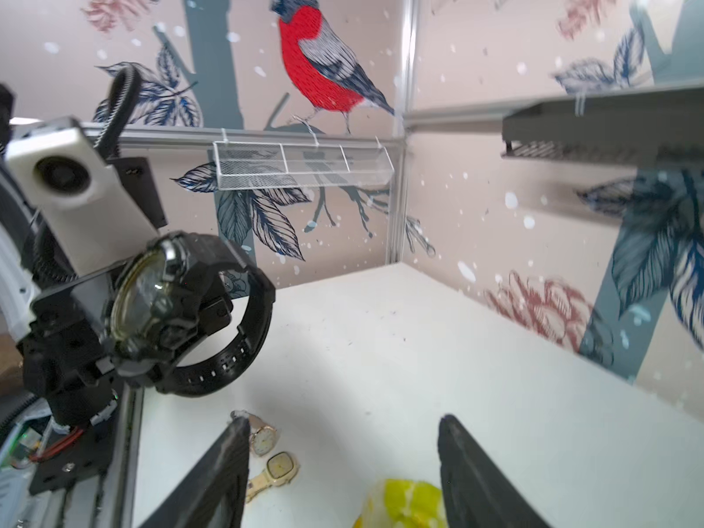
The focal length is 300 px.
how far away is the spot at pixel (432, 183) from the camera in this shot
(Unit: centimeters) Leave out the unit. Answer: 85.8
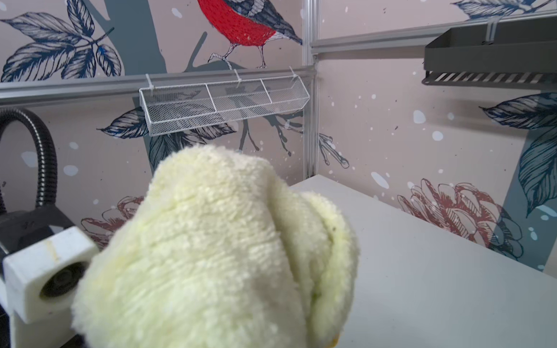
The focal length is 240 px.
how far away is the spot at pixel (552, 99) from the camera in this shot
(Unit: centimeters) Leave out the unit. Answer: 43.9
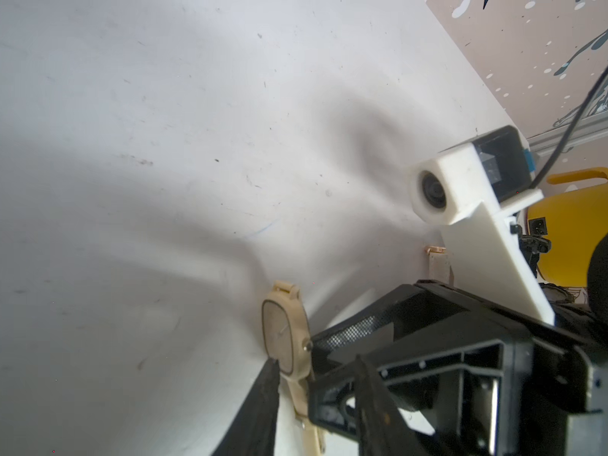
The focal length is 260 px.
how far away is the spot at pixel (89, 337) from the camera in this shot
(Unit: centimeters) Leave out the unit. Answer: 9.2
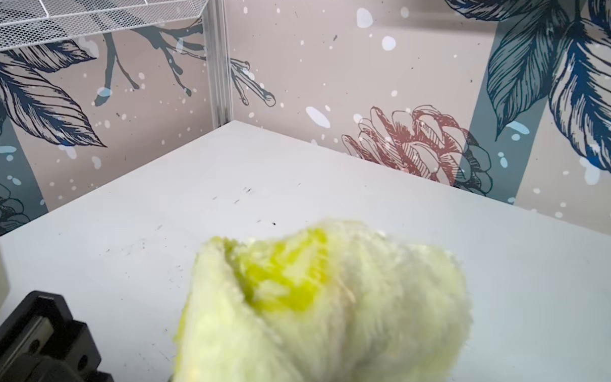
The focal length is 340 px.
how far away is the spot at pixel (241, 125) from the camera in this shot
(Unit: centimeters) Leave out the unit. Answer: 81.7
